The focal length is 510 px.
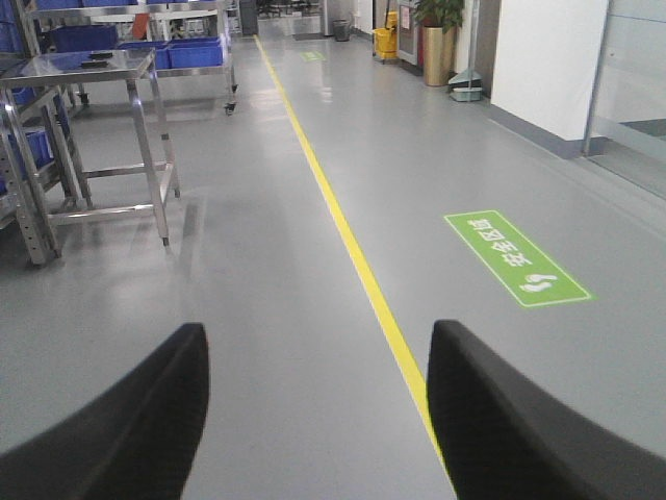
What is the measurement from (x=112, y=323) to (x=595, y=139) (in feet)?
8.953

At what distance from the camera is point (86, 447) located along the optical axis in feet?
0.227

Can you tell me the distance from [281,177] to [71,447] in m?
2.945

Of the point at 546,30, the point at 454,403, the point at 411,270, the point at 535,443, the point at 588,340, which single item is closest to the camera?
the point at 535,443

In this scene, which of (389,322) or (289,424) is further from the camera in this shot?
(389,322)

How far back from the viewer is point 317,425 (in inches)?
53.52

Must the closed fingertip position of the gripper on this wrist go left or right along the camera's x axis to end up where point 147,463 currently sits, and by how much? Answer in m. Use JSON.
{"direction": "left", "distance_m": 0.027}

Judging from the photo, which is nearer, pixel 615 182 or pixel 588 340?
pixel 588 340

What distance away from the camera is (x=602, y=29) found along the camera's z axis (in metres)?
2.733

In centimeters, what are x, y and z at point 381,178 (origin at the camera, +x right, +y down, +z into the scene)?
(33.1, -27.9, 290.7)

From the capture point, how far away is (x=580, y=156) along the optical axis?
3.072 metres

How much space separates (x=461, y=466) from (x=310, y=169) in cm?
302.2

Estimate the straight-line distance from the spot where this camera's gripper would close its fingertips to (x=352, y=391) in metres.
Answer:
1.414

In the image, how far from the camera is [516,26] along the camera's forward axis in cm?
337.9

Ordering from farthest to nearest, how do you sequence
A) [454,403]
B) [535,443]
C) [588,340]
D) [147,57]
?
[147,57]
[588,340]
[454,403]
[535,443]

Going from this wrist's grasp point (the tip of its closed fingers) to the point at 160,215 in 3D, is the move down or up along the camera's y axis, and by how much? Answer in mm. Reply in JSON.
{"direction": "up", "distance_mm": 86}

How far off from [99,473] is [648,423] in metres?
1.598

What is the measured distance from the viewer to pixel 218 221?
2.501 metres

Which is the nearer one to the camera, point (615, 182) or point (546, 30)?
point (615, 182)

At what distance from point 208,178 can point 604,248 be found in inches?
81.29

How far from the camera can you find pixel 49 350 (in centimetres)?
169.0

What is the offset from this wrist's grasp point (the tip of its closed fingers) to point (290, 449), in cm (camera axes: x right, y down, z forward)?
(-8.1, 52.6, 117.7)

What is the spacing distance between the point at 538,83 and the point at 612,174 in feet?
2.577

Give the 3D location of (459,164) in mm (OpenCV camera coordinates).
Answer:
(811, -380, 3064)

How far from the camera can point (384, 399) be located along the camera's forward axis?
1434mm

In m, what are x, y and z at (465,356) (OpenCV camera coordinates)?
(0.027, 0.025, 0.099)

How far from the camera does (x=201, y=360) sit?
0.110 metres
